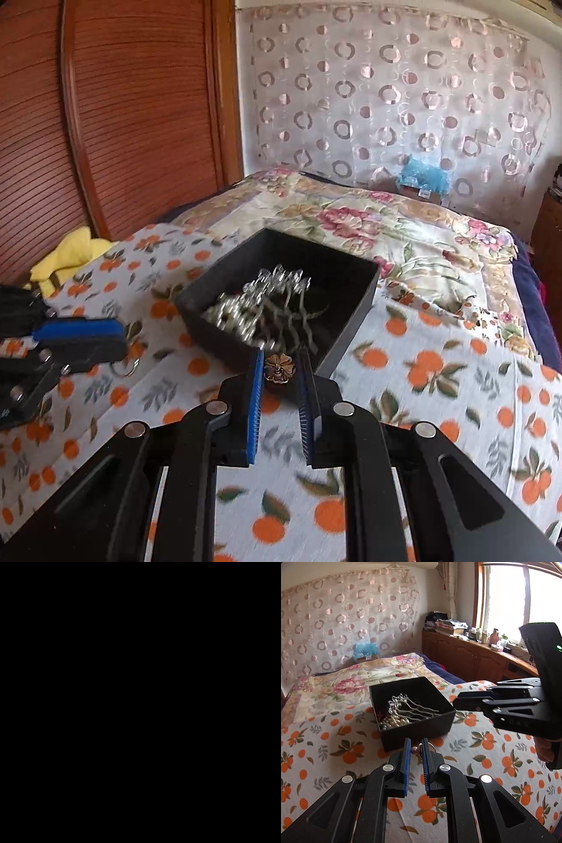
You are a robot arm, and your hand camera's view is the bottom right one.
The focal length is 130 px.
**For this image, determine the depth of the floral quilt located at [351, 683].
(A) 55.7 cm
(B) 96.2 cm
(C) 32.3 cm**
(B) 96.2 cm

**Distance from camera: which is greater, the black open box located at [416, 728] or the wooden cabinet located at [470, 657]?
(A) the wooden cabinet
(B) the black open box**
(A) the wooden cabinet

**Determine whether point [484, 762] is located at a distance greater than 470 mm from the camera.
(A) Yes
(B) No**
(B) No

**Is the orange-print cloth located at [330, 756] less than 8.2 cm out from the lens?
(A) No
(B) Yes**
(A) No

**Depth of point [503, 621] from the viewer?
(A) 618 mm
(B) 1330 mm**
(B) 1330 mm

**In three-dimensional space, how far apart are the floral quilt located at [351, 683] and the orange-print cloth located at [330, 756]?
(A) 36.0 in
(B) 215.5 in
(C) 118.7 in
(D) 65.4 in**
(A) 36.0 in

